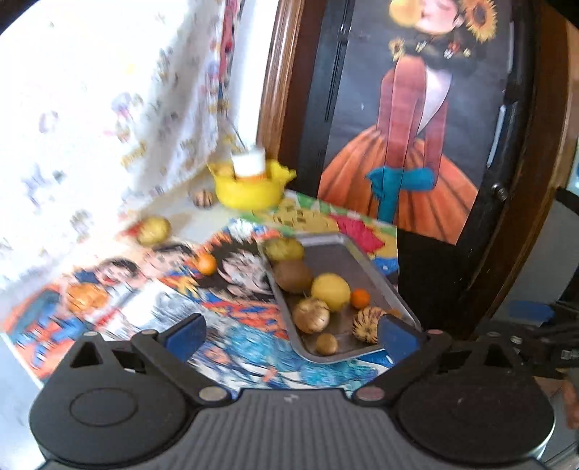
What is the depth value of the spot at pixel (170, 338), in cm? The camera is 10.4 cm from the spot at pixel (170, 338).
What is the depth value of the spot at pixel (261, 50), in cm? The camera is 61.2 cm from the spot at pixel (261, 50).
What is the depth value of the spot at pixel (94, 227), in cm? The camera is 34.6 cm from the spot at pixel (94, 227).
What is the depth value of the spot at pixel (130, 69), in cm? The camera is 27.9 cm from the spot at pixel (130, 69).
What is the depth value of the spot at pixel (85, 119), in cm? The camera is 25.1 cm from the spot at pixel (85, 119).
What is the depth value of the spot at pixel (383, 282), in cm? The camera is 45.8 cm from the spot at pixel (383, 282).
